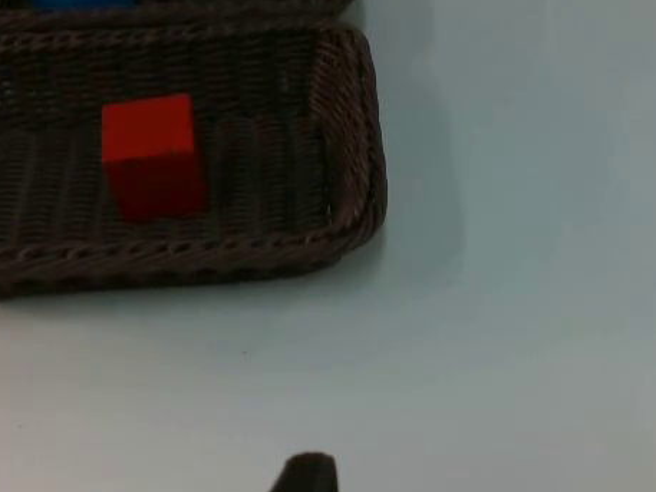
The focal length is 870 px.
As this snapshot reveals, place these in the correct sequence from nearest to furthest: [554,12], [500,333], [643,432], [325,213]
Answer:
[643,432], [500,333], [325,213], [554,12]

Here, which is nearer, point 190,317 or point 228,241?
point 228,241

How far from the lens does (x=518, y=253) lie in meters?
0.496

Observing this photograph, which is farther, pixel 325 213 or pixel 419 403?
pixel 325 213

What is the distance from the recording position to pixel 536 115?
1.877 ft

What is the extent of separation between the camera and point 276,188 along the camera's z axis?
0.524m

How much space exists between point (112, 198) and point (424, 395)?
22.3 cm

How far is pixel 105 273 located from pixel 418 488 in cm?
18.7

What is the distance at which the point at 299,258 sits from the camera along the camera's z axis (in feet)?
1.439

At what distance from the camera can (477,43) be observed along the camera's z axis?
0.628 metres

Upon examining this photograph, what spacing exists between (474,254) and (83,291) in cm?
22.0

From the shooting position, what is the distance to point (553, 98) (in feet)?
1.912

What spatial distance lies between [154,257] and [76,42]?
18.7cm

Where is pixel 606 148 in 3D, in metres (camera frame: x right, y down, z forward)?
(0.176, -0.062, 0.547)

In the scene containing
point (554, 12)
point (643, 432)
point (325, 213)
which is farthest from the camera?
point (554, 12)

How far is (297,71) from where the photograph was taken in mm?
560

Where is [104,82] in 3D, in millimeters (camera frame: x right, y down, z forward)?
(-140, -103, 564)

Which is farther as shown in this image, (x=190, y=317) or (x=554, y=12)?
(x=554, y=12)

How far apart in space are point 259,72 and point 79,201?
136mm

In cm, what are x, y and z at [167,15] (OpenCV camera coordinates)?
(-9.9, -14.3, 55.7)

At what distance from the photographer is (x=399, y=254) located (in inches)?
19.75

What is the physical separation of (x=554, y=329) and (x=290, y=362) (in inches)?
5.56

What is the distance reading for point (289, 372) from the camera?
454 millimetres
